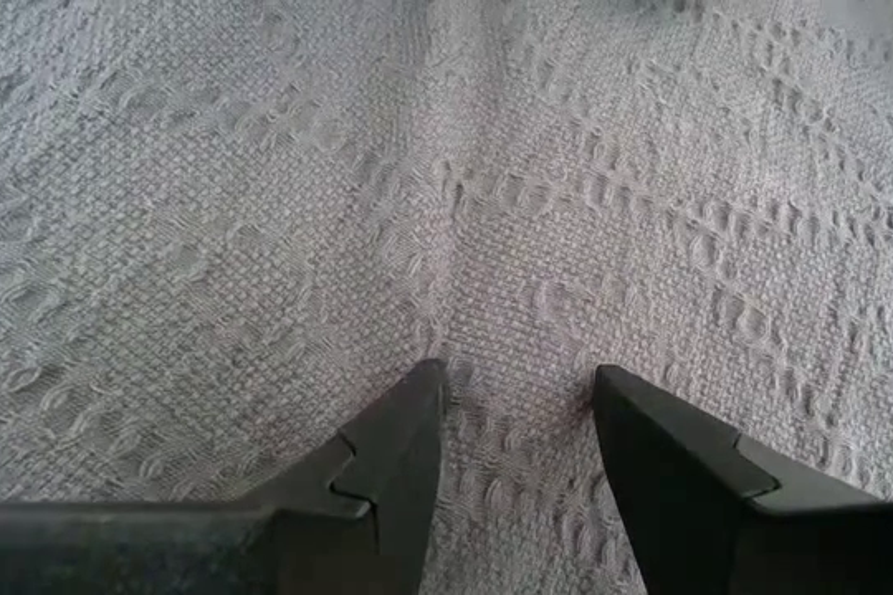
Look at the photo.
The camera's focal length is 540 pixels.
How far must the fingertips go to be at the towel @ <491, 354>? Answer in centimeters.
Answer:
1cm
